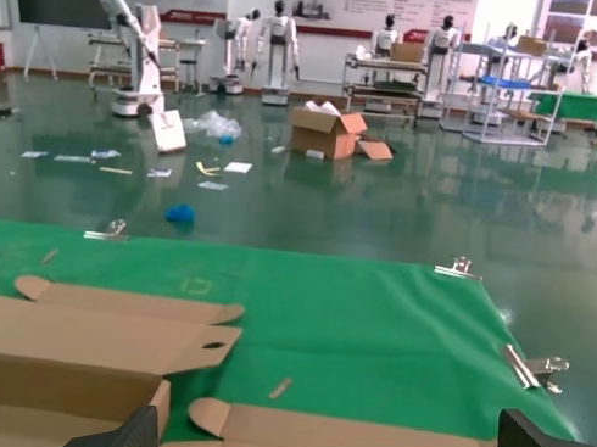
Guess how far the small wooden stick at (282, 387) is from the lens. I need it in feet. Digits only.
1.6

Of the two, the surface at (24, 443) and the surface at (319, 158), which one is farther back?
surface at (319, 158)

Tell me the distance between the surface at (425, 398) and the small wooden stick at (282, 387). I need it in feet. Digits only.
0.5

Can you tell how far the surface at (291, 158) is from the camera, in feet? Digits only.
14.2

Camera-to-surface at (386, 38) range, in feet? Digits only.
19.5

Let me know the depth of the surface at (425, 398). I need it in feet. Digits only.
1.6

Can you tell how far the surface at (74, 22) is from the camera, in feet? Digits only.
20.8

